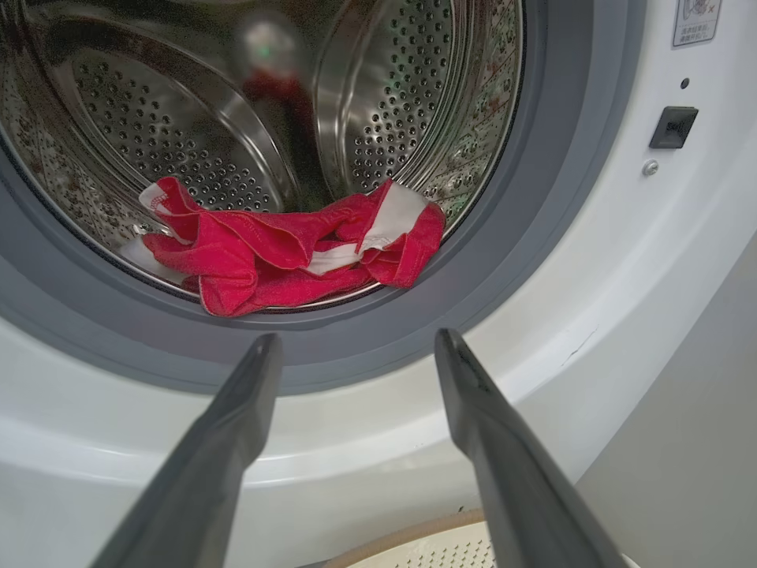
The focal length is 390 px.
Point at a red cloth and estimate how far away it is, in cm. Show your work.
Position in the image: (241, 251)
Edge pixels: (146, 246), (436, 250)
Size in the image = √((436 - 146)² + (250 - 246)²) = 290 px
Real size ≈ 19.5 cm
Distance = focal length · real size / size in the image = 390 · 19.5 / 290 = 26.2 cm
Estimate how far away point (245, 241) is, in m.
0.250
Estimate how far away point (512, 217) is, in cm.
22.0
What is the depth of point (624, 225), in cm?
22.2
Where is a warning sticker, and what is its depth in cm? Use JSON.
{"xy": [690, 28], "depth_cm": 16.0}
